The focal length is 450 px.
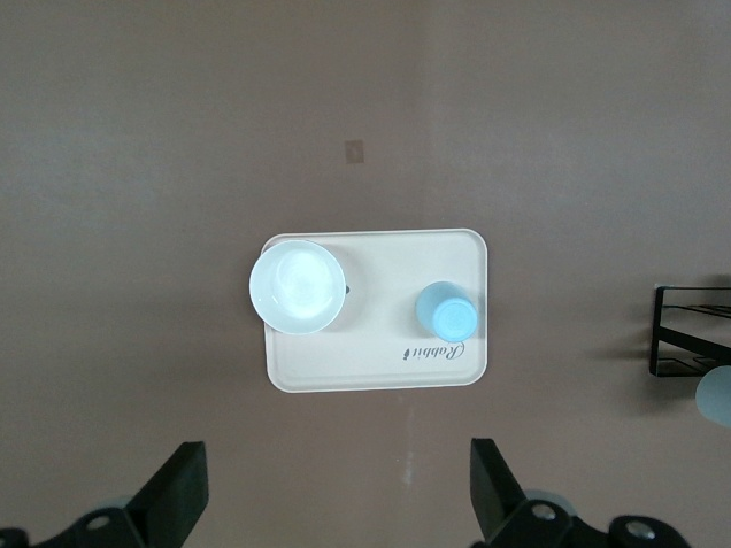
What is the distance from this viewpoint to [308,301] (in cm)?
58.9

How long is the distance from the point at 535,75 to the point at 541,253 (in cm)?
23.7

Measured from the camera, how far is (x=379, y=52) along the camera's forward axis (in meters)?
0.577

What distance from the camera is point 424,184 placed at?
1.961 feet

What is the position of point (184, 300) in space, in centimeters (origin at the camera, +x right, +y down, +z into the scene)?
(-24.6, 3.6, 60.4)

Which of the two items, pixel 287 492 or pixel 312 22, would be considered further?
pixel 287 492

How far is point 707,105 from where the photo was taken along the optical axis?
59.8 cm

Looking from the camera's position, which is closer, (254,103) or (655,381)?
(254,103)

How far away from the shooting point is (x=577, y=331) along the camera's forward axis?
0.628 metres

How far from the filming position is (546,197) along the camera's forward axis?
1.985 feet

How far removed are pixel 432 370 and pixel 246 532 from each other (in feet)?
1.188

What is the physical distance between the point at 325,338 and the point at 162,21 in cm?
45.9

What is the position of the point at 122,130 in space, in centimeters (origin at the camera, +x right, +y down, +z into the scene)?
(-31.5, -18.6, 57.8)

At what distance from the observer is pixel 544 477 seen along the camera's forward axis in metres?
0.649

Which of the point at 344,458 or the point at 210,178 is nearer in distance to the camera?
the point at 210,178

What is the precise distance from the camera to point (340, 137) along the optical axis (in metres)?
0.587

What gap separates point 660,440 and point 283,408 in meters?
0.557
